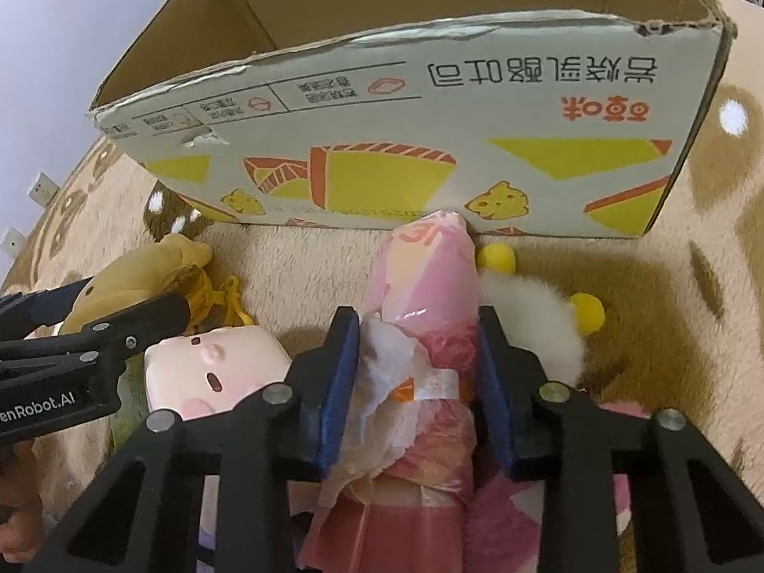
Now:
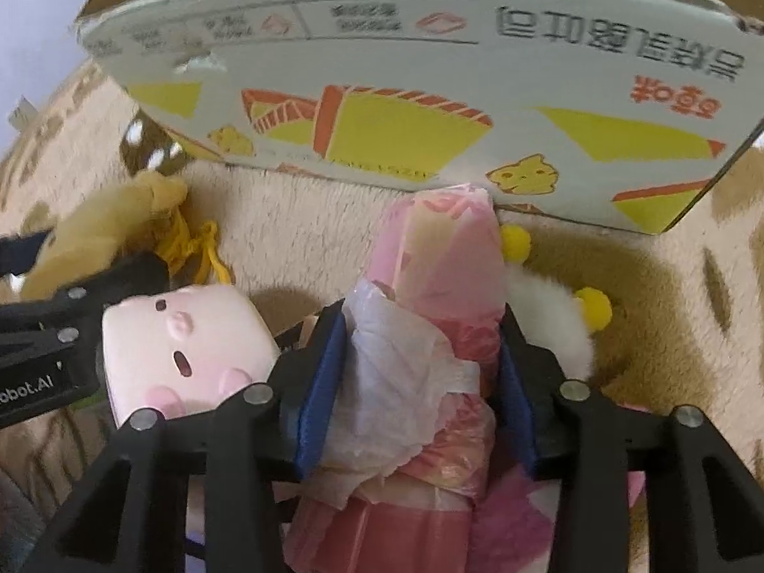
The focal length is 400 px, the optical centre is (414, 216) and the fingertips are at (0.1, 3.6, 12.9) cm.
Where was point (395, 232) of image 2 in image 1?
[383, 266]
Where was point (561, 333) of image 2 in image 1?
[547, 338]
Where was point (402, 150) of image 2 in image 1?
[387, 194]
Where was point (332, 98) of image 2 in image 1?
[318, 157]
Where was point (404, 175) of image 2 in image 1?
[396, 216]
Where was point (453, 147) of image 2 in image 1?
[429, 186]
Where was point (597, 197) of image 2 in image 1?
[570, 211]
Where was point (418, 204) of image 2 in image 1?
[396, 238]
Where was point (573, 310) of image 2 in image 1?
[564, 316]
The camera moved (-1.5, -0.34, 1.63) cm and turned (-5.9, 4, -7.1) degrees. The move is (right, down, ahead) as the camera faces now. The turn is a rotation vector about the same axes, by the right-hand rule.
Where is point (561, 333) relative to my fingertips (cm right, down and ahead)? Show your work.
Same point in image 1: (547, 338)
Lens distortion: small
Without the rotation = (547, 338) rotated by (5.9, -4, 7.1) degrees = (501, 305)
Shift in x = 501 - 561 = -60 px
Pixels from centre = 501 - 414 = 87 px
Depth = (focal length * move right - pixels from centre * move ahead) / shift = (400 * (-1.5) - 87 * 1.63) / (-60) = (-600 - 141.81) / (-60) = -741.81 / (-60) = 12.4 cm
Right of the camera ~ 4.9 cm
Down from the camera ~ 3.9 cm
From the fingertips = (right, down, depth) - fingertips = (4.9, 3.9, 12.4) - (0.1, 3.6, 12.9) = (4.8, 0.3, -0.5) cm
If I closed now, would that point be between the fingertips? maybe
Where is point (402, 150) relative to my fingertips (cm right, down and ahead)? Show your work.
Same point in image 1: (387, 194)
Lens distortion: small
Without the rotation = (387, 194) rotated by (5.9, -4, 7.1) degrees = (364, 147)
Shift in x = 364 - 402 = -38 px
Pixels from centre = 364 - 414 = -50 px
Depth = (focal length * move right - pixels from centre * move ahead) / shift = (400 * (-1.5) - (-50) * 1.63) / (-38) = (-600 - (-81.5)) / (-38) = -518.5 / (-38) = 13.6 cm
Right of the camera = (x - centre x) * depth / focal length = (402 - 414) * 13.6 / 400 = -0.4 cm
Down from the camera = (y - centre y) * depth / focal length = (150 - 216) * 13.6 / 400 = -2.2 cm
From the fingertips = (right, down, depth) - fingertips = (-0.4, -2.2, 13.6) - (0.1, 3.6, 12.9) = (-0.5, -5.8, 0.7) cm
If I closed now, would that point be between the fingertips? no
